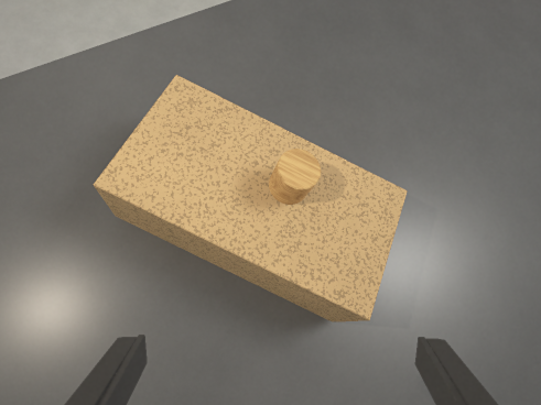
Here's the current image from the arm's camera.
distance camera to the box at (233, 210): 30 cm
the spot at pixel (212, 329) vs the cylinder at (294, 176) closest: the cylinder at (294, 176)
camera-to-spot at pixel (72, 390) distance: 31 cm
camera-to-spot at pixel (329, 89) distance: 47 cm
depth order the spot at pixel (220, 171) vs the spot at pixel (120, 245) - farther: the spot at pixel (120, 245)
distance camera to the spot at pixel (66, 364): 32 cm
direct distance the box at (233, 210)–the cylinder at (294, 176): 6 cm
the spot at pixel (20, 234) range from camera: 34 cm
